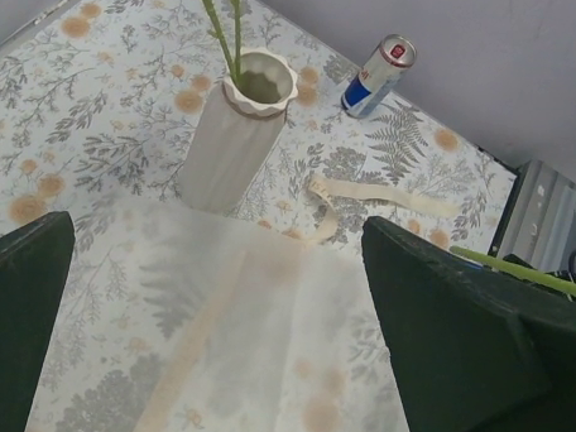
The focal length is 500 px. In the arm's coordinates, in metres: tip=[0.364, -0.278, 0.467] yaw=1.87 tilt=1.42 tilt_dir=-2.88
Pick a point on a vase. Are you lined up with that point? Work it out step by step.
Vase: pixel (239, 129)
Going straight down, the gripper lands at: (126, 392)
Gap right in the picture ≈ 0.072 m
Gap up in the picture ≈ 0.205 m
Picture right, in the arm's axes = (cos(yaw), sin(yaw)) = (cos(1.87), sin(1.87)) = (-0.295, 0.956)
Picture up, in the arm's axes = (-sin(yaw), cos(yaw)) = (-0.956, -0.295)
Move = gap right × picture right + gap up × picture up = 0.072 × (-0.295, 0.956) + 0.205 × (-0.956, -0.295) = (-0.217, 0.008) m
Target = tip + move = (0.364, -0.278) + (-0.217, 0.008) = (0.147, -0.270) m
Length of the move = √((-0.217)² + 0.008²) = 0.217 m
Lined up (within 0.02 m)? 0.217 ≥ 0.02, so no
